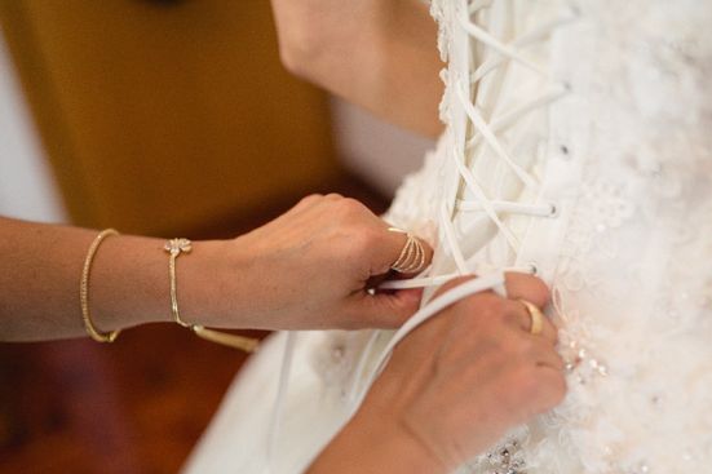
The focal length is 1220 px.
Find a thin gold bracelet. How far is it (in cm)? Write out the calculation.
Pixel: (194, 327)
Edges: (164, 243), (246, 351)
Span in pixels = √((246 - 164)² + (351 - 243)²) = 136 px
Physical span ≈ 6.9 cm
Depth = focal length · physical span / span in pixels = 1220 · 6.9 / 136 = 61.9 cm
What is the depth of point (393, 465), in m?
0.49
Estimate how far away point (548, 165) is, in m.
0.51
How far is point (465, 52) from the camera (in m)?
0.53
